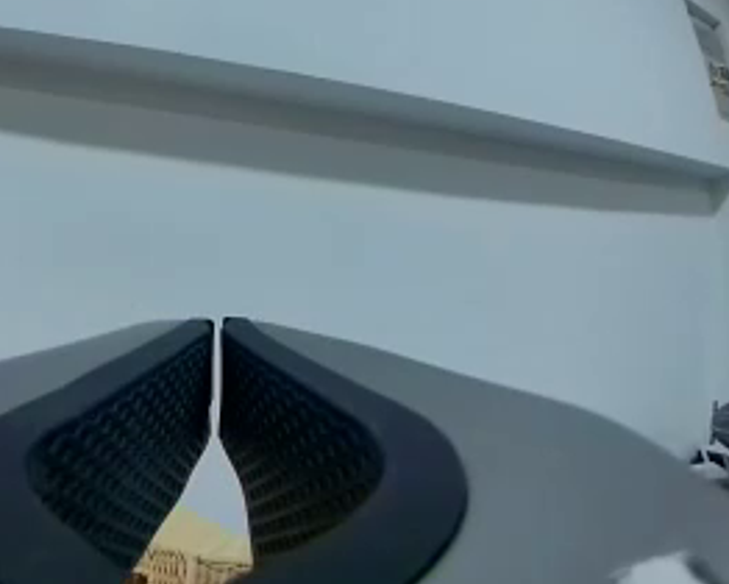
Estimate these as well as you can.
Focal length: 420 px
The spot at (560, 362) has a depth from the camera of 1.20 m.
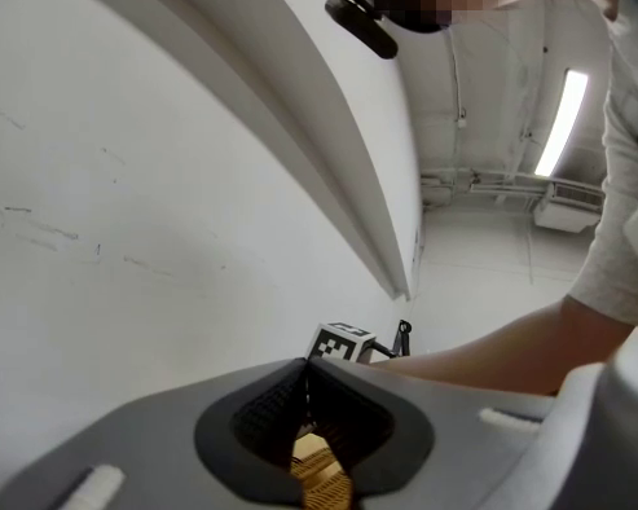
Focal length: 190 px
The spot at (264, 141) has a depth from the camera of 0.42 m.
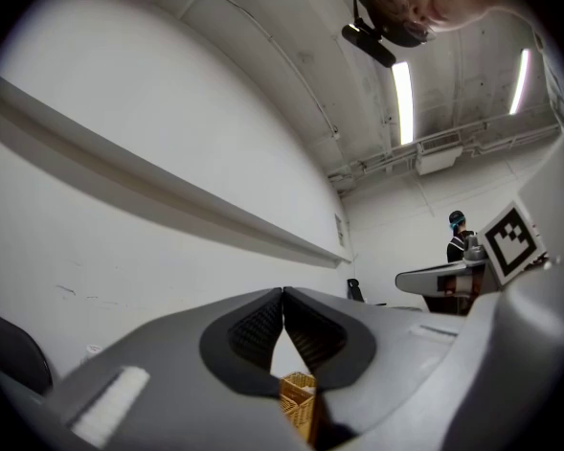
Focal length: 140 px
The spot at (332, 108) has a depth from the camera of 1.65 m.
